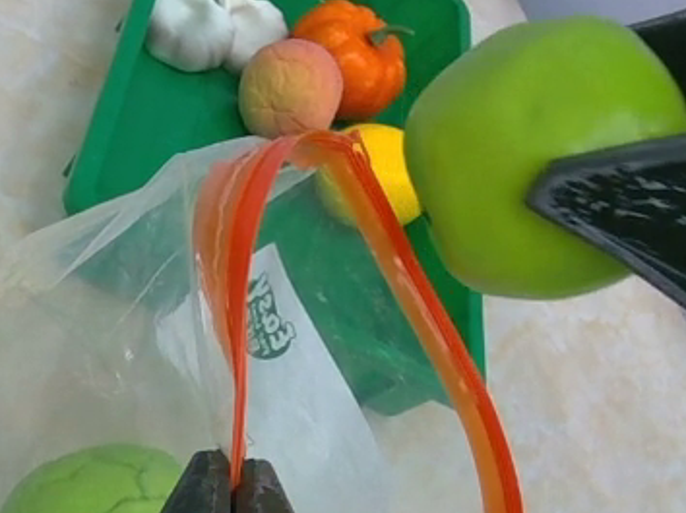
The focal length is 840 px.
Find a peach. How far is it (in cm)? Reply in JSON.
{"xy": [293, 76], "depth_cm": 49.5}
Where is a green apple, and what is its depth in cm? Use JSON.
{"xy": [562, 90], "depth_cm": 20.5}
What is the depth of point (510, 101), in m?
0.209
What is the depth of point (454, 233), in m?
0.222
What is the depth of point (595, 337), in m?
0.660
